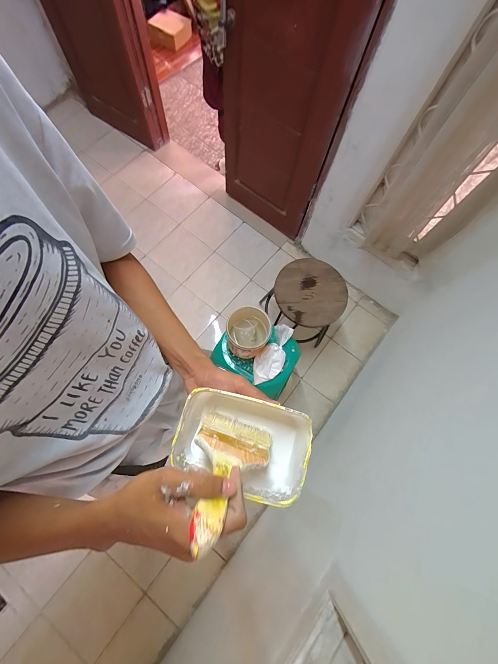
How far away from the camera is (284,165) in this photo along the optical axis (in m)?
1.443

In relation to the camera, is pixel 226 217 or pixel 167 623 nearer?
pixel 167 623

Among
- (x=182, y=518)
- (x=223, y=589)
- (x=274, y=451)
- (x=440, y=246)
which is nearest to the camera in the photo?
(x=182, y=518)

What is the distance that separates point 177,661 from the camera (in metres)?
1.240

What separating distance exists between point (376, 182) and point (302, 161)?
1.346 ft

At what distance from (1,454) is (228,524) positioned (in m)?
0.235

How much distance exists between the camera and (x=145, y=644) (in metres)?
1.157

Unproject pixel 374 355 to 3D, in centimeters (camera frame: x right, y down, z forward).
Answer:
(71.0, 13.4, 155.3)

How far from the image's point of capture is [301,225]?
5.289 feet

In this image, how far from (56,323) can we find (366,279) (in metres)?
1.586

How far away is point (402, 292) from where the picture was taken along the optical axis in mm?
1446

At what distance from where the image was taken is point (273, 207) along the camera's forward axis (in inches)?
65.59

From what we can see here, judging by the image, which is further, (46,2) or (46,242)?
(46,2)

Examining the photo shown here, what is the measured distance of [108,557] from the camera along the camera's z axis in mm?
1254

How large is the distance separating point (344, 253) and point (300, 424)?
1.355 metres

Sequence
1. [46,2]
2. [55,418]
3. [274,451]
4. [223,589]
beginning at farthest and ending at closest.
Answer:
[46,2] → [223,589] → [274,451] → [55,418]

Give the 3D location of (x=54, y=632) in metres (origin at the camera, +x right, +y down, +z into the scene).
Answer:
(-0.825, 1.275, 1.164)

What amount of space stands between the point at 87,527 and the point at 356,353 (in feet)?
4.985

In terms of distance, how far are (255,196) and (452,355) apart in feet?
4.596

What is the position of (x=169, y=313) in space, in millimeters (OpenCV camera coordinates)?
(-126, -28, 431)

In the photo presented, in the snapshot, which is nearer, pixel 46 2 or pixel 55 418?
pixel 55 418

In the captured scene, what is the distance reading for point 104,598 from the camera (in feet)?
3.946

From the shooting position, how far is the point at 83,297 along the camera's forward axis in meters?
0.279
